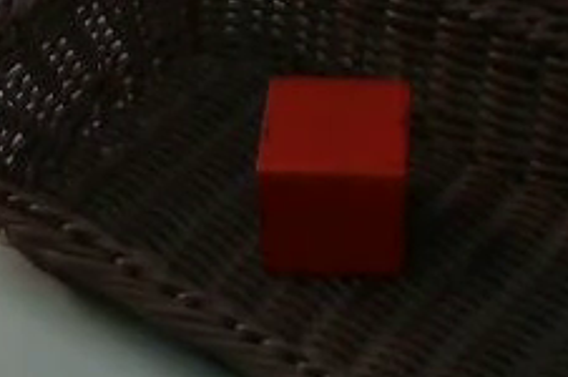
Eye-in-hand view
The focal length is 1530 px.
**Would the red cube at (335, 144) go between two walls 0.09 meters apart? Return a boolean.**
True

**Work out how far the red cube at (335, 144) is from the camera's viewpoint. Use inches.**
20.2 inches.

